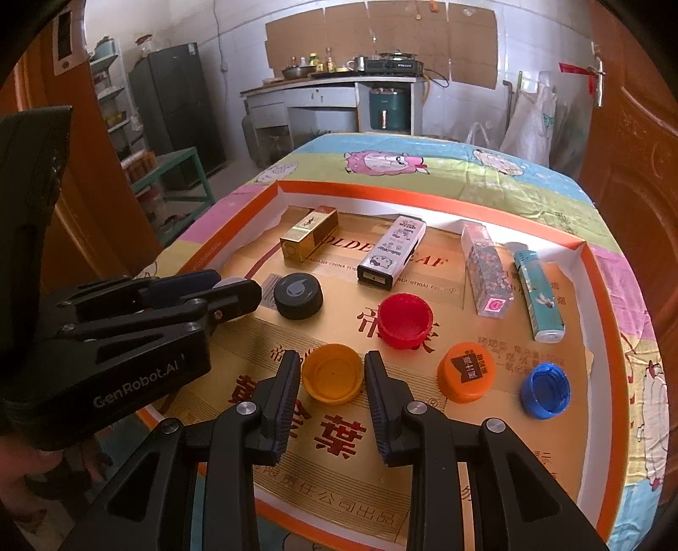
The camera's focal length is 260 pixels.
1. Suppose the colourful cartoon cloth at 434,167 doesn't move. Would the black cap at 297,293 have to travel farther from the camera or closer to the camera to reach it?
farther
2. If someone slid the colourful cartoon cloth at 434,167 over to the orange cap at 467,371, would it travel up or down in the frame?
down
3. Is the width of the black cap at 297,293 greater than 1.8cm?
yes
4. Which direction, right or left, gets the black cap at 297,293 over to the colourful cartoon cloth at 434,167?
right
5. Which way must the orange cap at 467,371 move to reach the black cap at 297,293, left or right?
left
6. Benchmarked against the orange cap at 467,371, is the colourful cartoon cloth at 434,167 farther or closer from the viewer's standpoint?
farther
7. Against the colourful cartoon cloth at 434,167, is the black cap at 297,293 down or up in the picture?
down
